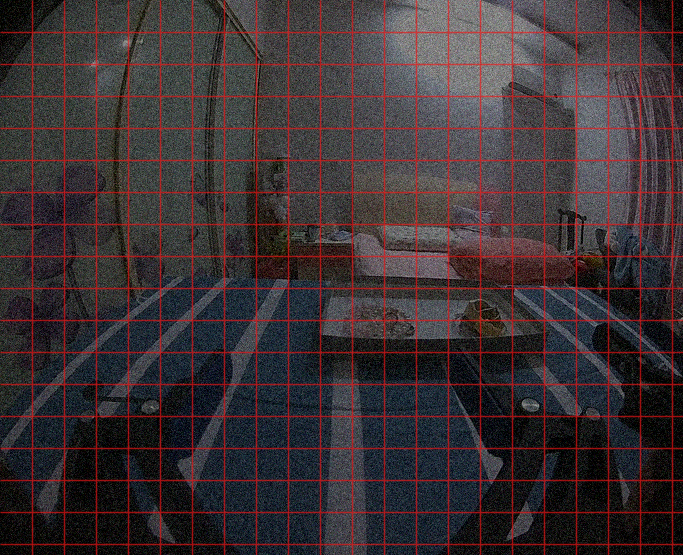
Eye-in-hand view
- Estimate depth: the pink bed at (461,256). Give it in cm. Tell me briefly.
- 149.5 cm or so.
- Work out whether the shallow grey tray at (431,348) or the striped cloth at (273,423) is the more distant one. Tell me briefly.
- I think the shallow grey tray.
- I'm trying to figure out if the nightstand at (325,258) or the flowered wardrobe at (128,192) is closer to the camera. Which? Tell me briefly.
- the flowered wardrobe
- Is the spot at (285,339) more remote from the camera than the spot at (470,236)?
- no
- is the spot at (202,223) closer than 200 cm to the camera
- yes
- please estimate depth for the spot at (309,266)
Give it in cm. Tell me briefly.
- The depth is 210.7 cm.
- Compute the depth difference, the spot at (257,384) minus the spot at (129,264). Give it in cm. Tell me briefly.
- Around -45.8 cm, I think.
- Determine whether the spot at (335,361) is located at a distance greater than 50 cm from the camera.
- no
